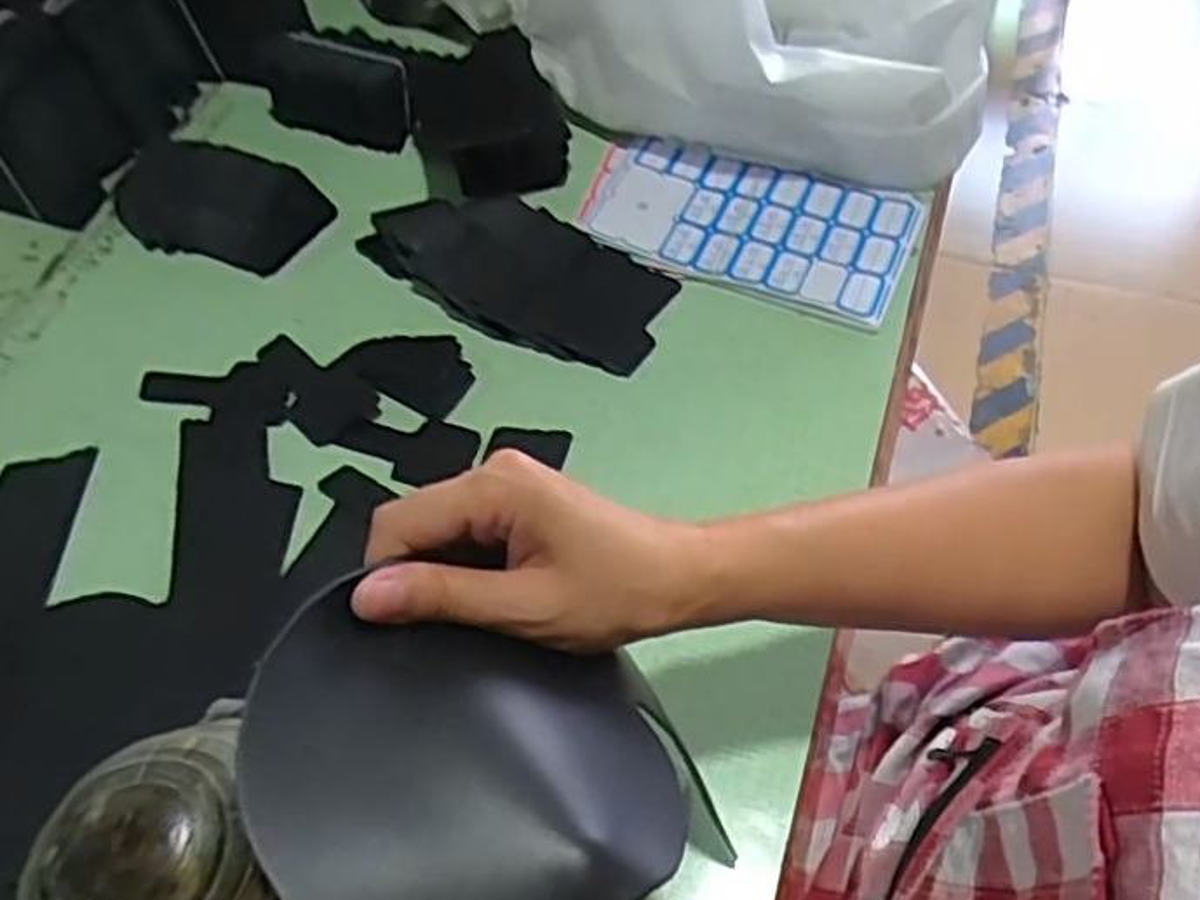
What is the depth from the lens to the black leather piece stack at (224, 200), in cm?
64.0
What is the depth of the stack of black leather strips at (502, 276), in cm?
62.7
